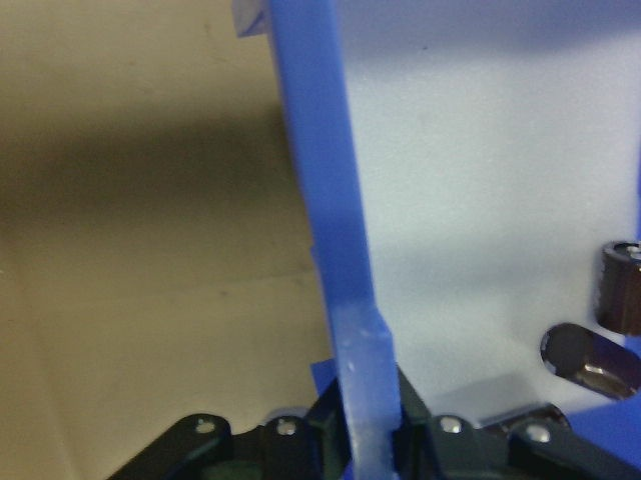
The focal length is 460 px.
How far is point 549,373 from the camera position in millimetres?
224

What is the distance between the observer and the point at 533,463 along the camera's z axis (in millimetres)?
97

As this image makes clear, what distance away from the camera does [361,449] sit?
121 millimetres

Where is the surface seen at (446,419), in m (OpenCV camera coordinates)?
(0.029, 0.043, 0.112)

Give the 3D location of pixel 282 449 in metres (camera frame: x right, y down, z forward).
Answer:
(-0.009, 0.047, 0.104)

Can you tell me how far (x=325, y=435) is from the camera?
11.1 centimetres

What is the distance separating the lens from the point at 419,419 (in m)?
0.116

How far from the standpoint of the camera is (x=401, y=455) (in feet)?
0.391

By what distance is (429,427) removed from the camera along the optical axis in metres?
0.109

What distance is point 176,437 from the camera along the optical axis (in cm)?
10.4

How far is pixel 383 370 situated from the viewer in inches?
4.51

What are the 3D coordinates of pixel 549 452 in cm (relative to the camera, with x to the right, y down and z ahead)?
(4.8, 4.5, 9.9)
